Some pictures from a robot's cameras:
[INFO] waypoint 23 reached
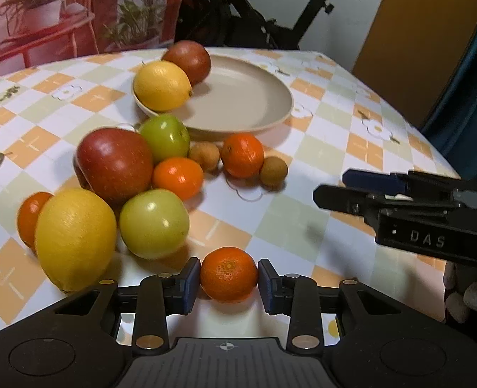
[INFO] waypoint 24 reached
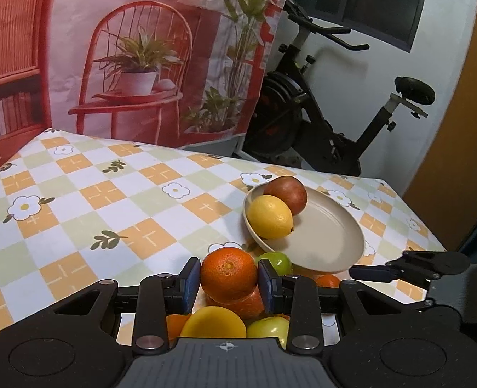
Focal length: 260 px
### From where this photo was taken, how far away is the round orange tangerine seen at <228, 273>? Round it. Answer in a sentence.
From the viewpoint of this photo, the round orange tangerine seen at <228, 273> is 5in away.

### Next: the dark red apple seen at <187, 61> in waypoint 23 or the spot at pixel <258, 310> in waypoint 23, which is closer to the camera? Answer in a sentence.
In the depth comparison of the dark red apple seen at <187, 61> in waypoint 23 and the spot at pixel <258, 310> in waypoint 23, the closer one is the spot at pixel <258, 310> in waypoint 23.

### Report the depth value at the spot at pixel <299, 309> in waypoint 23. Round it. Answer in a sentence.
Relative to the camera, the spot at pixel <299, 309> in waypoint 23 sits at a depth of 3in.

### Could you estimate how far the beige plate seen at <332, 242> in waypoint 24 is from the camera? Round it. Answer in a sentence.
In camera coordinates, the beige plate seen at <332, 242> in waypoint 24 has a depth of 15in.

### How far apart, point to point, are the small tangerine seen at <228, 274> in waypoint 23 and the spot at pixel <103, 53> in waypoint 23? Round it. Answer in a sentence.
The distance from the small tangerine seen at <228, 274> in waypoint 23 to the spot at pixel <103, 53> in waypoint 23 is 42in.

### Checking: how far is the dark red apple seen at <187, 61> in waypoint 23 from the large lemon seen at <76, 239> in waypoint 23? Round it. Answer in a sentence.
As the crow flies, the dark red apple seen at <187, 61> in waypoint 23 to the large lemon seen at <76, 239> in waypoint 23 is 9in.

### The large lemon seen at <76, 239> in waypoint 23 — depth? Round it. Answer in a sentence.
The range from the camera to the large lemon seen at <76, 239> in waypoint 23 is 5in.

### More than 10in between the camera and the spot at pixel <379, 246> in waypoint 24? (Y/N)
Y

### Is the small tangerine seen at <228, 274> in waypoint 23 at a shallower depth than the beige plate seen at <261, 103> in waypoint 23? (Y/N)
Y

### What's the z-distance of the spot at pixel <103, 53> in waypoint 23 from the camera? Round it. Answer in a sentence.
The distance from the camera to the spot at pixel <103, 53> in waypoint 23 is 33in.

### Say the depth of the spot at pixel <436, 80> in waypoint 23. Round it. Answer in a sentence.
The spot at pixel <436, 80> in waypoint 23 is at a depth of 25in.

